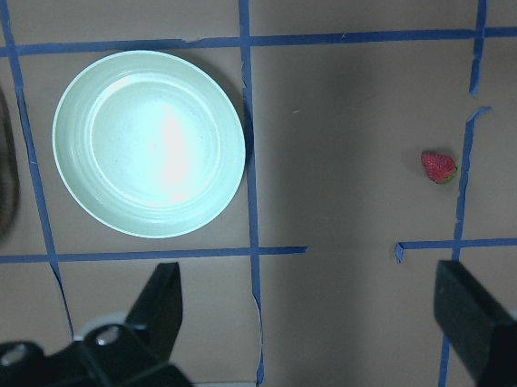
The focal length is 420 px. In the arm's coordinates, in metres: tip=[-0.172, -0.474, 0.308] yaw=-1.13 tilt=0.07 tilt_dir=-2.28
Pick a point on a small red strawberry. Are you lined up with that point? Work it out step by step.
Small red strawberry: at (439, 166)
Going straight down, the gripper lands at: (285, 129)
Offset right in the image ≈ 0.161 m
Offset up in the image ≈ -0.040 m
Image right, in the arm's axes = (cos(yaw), sin(yaw)) = (cos(-1.13), sin(-1.13)) = (0.427, -0.904)
Image up, in the arm's axes = (-sin(yaw), cos(yaw)) = (0.904, 0.427)
Move = offset right × image right + offset up × image up = 0.161 × (0.427, -0.904) + (-0.040) × (0.904, 0.427) = (0.033, -0.163) m
Goal = tip + move = (-0.172, -0.474) + (0.033, -0.163) = (-0.139, -0.637) m
Length of the move = √(0.033² + (-0.163)²) = 0.166 m
Lined up (within 0.02 m)? 0.166 ≥ 0.02, so no
